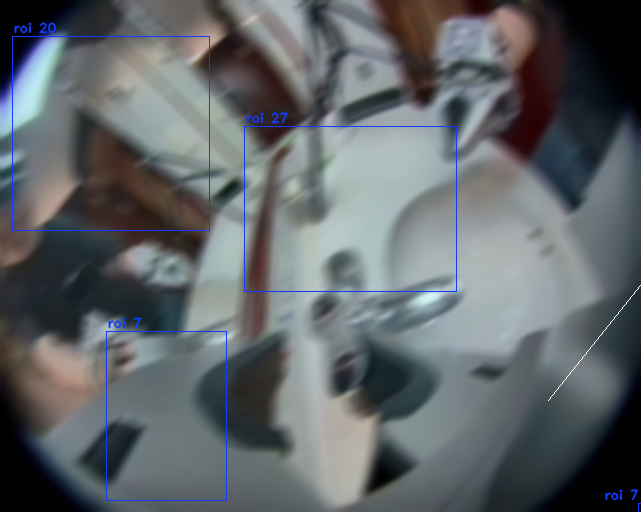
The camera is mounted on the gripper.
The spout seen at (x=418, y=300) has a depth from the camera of 0.123 m.
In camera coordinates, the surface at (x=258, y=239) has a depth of 0.221 m.
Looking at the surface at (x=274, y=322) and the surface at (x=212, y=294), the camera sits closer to the surface at (x=274, y=322).
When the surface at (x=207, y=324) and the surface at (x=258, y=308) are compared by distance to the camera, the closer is the surface at (x=258, y=308).
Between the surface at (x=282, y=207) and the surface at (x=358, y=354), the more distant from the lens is the surface at (x=282, y=207).
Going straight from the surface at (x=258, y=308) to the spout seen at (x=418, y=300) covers 0.173 m.
